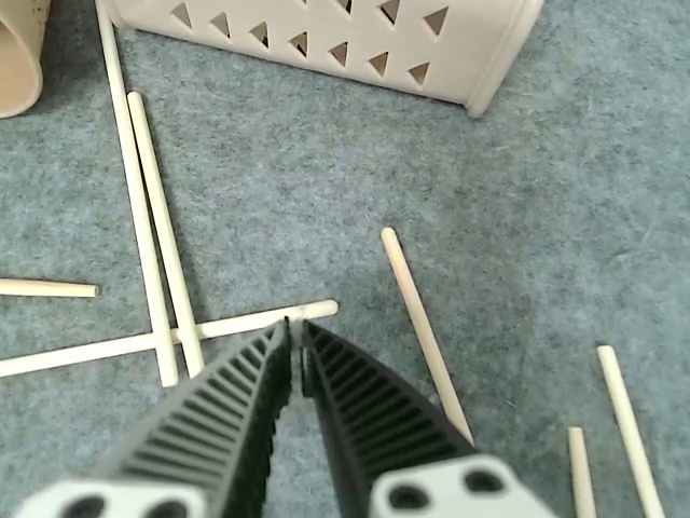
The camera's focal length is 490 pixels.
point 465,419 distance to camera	0.17 m
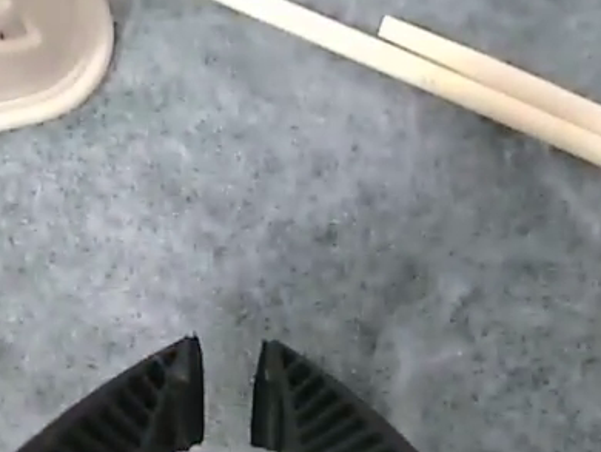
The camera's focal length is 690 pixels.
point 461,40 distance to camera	0.15 m
